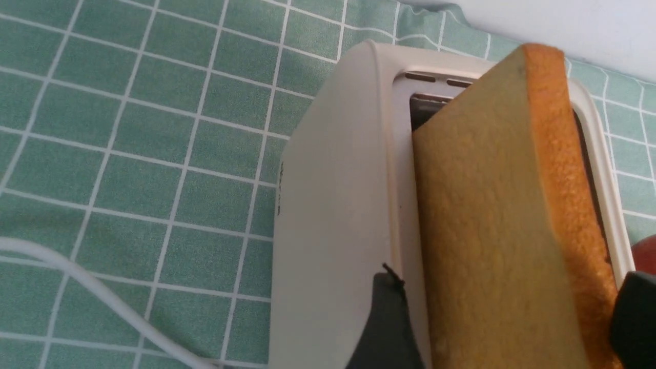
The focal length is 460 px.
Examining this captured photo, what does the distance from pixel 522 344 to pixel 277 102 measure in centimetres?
26.9

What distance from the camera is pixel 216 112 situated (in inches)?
12.89

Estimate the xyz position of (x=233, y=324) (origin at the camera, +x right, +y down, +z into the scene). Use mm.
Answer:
(-59, 81, 282)

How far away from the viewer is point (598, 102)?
50.1cm

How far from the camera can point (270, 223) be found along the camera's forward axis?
0.313 metres

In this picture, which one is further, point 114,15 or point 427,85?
point 114,15

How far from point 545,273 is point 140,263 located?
235 mm

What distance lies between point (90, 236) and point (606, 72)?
52.6cm

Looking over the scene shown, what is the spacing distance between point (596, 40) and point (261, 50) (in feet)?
1.089

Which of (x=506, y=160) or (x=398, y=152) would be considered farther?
(x=398, y=152)

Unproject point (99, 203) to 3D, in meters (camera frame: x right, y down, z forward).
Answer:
(-0.139, 0.008, 0.280)

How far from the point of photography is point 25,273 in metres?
0.256

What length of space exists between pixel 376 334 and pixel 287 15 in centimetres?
34.4

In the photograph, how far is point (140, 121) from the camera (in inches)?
12.06

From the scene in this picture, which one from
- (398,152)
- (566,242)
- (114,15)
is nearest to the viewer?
(566,242)

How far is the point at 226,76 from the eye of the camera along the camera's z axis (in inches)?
13.41

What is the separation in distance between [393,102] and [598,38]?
39.6 centimetres

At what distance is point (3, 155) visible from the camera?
0.271 m

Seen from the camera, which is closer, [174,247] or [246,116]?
[174,247]

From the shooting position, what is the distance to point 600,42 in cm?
46.0

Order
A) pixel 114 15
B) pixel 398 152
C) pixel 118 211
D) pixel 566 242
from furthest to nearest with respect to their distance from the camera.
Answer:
1. pixel 114 15
2. pixel 118 211
3. pixel 398 152
4. pixel 566 242

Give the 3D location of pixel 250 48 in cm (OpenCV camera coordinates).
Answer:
(-6.2, -10.9, 35.6)

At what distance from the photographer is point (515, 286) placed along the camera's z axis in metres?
0.119
